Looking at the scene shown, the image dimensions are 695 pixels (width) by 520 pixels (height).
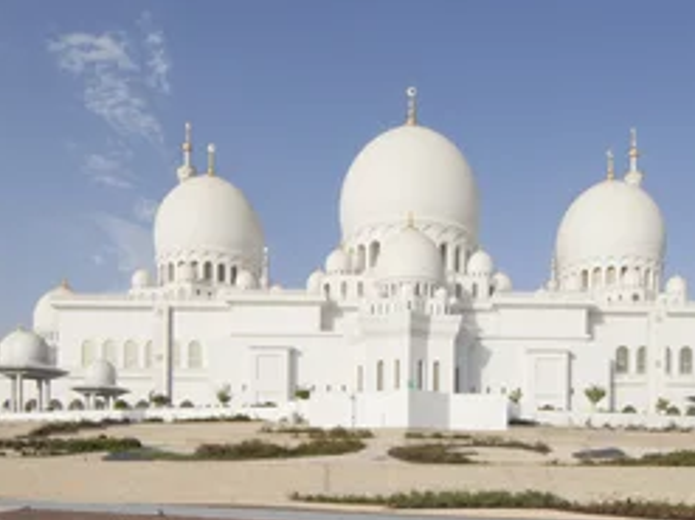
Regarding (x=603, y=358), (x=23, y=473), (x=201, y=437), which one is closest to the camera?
(x=23, y=473)

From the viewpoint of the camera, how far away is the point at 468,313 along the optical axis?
6398 cm

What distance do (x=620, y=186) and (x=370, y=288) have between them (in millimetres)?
22147

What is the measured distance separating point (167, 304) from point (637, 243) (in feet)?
110

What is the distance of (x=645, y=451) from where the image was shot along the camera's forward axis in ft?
108

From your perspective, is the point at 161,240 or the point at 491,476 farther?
the point at 161,240

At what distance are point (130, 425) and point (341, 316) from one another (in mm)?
22501

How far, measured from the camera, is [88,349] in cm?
6887

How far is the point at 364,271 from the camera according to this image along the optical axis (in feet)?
225

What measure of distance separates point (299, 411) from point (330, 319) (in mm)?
16704

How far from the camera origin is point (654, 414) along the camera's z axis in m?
49.8

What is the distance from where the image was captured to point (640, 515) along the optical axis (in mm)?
18326

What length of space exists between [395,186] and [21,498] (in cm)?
4848

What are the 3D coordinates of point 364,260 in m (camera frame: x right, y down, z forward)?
(1.24, 0.01, 69.57)

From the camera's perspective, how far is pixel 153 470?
22.5 m

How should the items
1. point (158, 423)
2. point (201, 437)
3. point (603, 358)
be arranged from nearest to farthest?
point (201, 437)
point (158, 423)
point (603, 358)

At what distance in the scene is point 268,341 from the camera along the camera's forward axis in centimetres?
6352

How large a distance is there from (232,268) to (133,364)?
10313mm

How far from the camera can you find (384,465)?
21857 millimetres

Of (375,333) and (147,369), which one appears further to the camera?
(147,369)

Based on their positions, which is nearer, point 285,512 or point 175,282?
point 285,512

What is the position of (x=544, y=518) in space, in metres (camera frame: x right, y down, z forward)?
(3.66, 4.80, 18.12)

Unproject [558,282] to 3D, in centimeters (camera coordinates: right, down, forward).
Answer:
(1658, 177, 7671)
